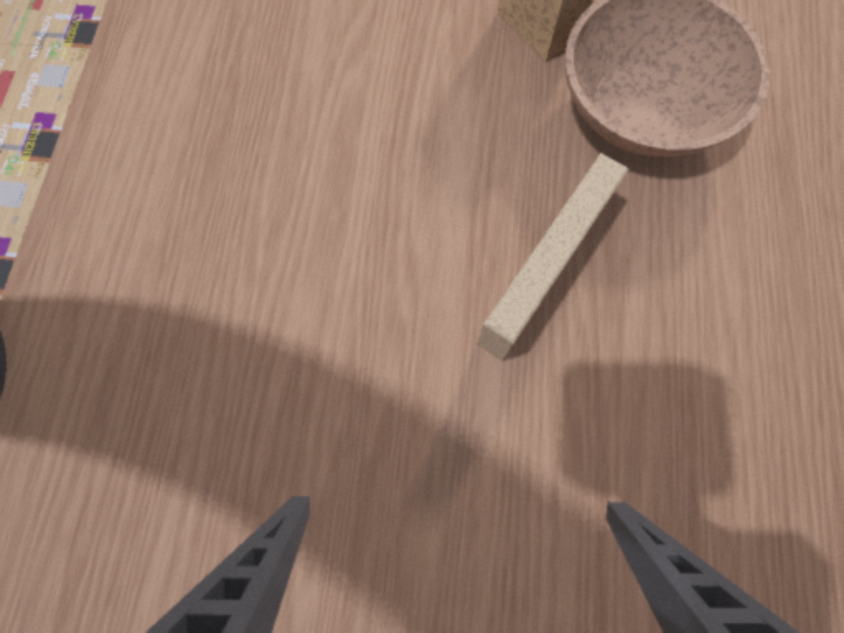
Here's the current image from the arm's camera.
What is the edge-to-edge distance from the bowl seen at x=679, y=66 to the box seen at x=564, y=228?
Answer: 1.3cm
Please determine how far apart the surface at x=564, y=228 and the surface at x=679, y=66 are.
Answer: 11.5cm
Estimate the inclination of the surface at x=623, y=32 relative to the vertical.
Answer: 36°
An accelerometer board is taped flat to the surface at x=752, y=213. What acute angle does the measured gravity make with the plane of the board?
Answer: 90°
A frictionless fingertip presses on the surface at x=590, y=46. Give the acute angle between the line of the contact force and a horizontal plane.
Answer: 33°
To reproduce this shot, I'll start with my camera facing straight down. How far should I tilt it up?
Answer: 16°
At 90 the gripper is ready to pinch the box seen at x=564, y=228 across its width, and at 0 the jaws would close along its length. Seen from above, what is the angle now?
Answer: 56°
